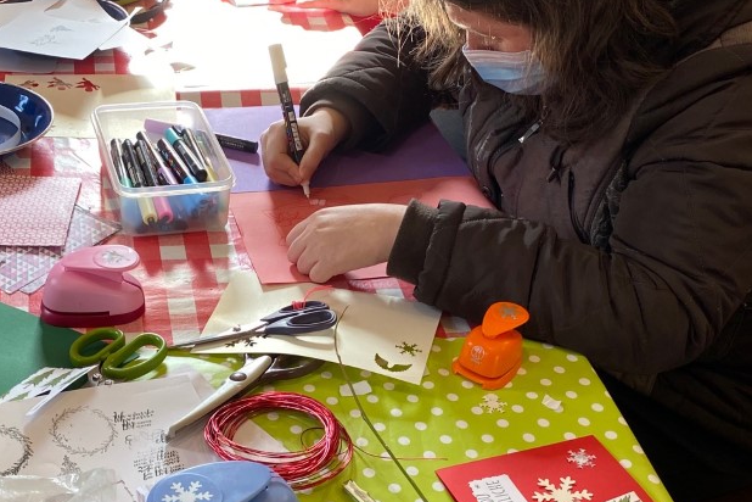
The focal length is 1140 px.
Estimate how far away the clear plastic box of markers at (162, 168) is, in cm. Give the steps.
Endpoints: (101, 173), (233, 173)
Real size ≈ 15.4 cm
Size in pixels = 233 - 101 = 132 px
Depth = focal length · real size / size in pixels = 1140 · 15.4 / 132 = 133.0 cm
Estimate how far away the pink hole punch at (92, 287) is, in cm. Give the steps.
Endpoints: (42, 293), (143, 293)
Real size ≈ 10.5 cm
Size in pixels = 143 - 42 = 101 px
Depth = focal length · real size / size in pixels = 1140 · 10.5 / 101 = 118.5 cm
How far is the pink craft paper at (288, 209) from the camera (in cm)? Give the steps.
Endpoints: (236, 227), (490, 205)
Real size ≈ 31.5 cm
Size in pixels = √((490 - 236)² + (227 - 205)²) = 255 px
Depth = focal length · real size / size in pixels = 1140 · 31.5 / 255 = 140.8 cm
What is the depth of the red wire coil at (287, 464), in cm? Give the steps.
Endpoints: (216, 410), (347, 466)
Real size ≈ 12.8 cm
Size in pixels = √((347 - 216)² + (466 - 410)²) = 142 px
Depth = focal length · real size / size in pixels = 1140 · 12.8 / 142 = 102.8 cm
